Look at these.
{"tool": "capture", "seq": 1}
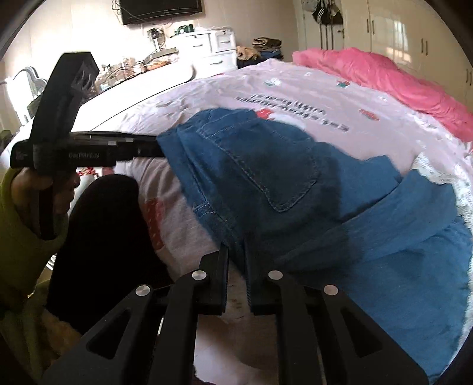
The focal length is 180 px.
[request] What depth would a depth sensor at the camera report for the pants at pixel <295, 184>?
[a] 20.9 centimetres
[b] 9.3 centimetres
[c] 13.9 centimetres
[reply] c
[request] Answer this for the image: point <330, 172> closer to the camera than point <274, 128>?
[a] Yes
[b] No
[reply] a
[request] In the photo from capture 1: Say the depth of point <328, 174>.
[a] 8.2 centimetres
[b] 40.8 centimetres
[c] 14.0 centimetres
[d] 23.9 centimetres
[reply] c
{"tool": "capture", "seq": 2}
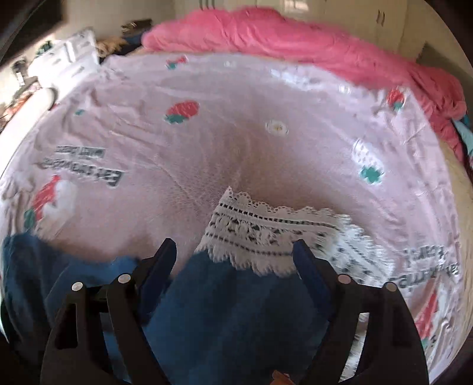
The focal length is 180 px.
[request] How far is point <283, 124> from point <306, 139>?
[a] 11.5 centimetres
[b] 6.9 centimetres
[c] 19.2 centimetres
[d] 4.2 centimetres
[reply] d
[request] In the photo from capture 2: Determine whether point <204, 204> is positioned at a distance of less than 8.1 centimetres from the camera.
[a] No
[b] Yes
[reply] a
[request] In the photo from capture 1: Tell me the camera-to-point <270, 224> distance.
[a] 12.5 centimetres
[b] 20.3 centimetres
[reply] a
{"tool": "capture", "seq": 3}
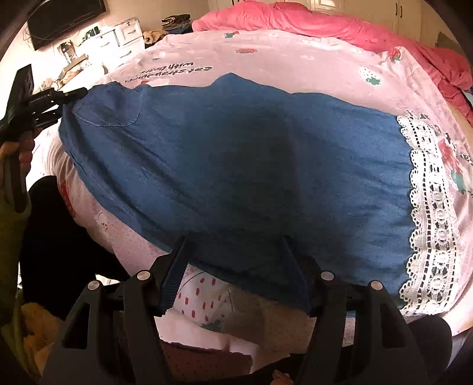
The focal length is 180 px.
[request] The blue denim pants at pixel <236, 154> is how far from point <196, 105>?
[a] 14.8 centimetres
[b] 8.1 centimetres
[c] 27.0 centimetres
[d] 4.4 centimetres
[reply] b
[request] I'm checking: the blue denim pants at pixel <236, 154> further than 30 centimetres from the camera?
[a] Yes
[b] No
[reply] b
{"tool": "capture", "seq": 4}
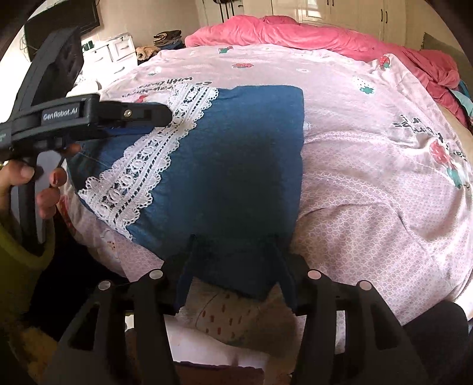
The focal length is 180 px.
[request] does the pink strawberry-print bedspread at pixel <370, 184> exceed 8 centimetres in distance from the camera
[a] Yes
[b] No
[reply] a
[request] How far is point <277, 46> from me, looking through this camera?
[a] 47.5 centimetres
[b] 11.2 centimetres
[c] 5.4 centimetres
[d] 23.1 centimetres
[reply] a
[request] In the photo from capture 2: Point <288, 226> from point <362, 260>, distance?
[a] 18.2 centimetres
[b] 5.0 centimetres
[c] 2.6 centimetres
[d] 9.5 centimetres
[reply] d
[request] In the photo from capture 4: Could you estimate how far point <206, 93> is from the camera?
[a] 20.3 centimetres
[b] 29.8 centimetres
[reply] a
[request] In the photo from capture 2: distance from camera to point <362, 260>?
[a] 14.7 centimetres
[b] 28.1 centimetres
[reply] a
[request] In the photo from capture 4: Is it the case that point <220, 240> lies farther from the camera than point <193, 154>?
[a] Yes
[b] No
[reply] b
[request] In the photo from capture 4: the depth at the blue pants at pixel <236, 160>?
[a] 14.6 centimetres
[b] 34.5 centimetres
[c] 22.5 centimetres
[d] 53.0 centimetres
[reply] a
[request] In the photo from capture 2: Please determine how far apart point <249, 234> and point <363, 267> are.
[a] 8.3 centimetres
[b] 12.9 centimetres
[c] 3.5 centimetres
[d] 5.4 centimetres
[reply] b
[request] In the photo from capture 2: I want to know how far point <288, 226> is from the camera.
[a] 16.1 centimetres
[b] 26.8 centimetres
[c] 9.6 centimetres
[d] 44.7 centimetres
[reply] a
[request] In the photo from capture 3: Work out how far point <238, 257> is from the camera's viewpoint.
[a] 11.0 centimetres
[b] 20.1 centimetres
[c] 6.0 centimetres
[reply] a
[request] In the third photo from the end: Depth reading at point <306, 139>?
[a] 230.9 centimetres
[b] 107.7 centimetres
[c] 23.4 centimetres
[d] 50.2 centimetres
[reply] c
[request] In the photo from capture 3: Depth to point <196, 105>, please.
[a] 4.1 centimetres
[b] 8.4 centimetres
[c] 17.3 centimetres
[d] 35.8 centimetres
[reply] c
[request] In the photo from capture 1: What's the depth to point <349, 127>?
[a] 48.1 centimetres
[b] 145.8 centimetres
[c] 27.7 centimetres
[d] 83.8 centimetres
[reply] c
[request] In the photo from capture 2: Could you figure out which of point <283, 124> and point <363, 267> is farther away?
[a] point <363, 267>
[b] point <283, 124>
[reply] b
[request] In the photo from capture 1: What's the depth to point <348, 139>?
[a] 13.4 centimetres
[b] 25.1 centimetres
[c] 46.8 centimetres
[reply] b
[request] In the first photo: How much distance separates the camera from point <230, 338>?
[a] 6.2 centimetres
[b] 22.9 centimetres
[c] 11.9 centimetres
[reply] c
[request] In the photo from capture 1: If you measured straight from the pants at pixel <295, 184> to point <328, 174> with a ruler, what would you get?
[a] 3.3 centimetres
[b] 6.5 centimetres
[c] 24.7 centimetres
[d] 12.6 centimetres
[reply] a
